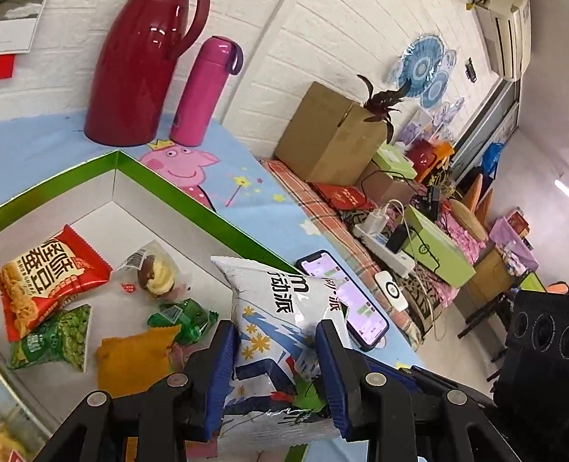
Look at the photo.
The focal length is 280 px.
> Which is at less depth: the white snack bag at pixel (275, 323) or the surface at (202, 198)? Answer in a sentence.
For the white snack bag at pixel (275, 323) versus the surface at (202, 198), closer to the camera is the white snack bag at pixel (275, 323).
> I'm wondering how far the red noodle packet at pixel (51, 278) is from the surface at (472, 305). Answer in a sentence.
The vector from the surface at (472, 305) to the red noodle packet at pixel (51, 278) has a length of 275.9 centimeters.
> Check if the surface at (184, 254) is closer to camera than the red noodle packet at pixel (51, 278). Return a boolean.
false
> In terms of depth, which comes first from the camera: the surface at (236, 250) or the surface at (313, 133)? Answer in a sentence.
Of the surface at (313, 133) and the surface at (236, 250), the one nearer the lens is the surface at (236, 250).
> Give me the range from the camera to the surface at (472, 305). Answer in a sentence.
The surface at (472, 305) lies at roughly 204.2 centimeters from the camera.
